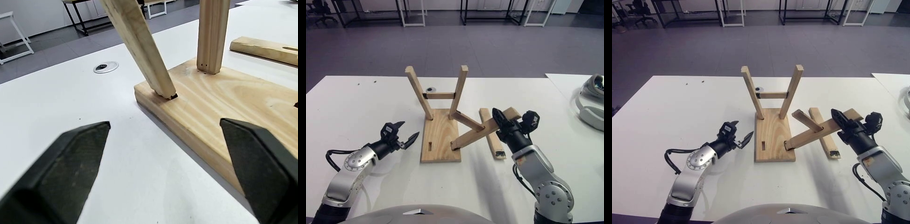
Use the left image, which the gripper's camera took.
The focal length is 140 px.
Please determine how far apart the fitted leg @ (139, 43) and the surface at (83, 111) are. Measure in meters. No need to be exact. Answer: 0.16 m
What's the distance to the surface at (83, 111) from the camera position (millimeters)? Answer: 251 mm
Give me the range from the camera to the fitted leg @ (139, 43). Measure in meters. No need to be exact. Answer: 0.15 m
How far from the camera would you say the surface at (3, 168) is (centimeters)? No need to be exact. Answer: 18 cm
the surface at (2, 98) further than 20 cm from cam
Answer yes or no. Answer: yes
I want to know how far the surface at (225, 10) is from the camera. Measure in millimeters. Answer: 184 mm
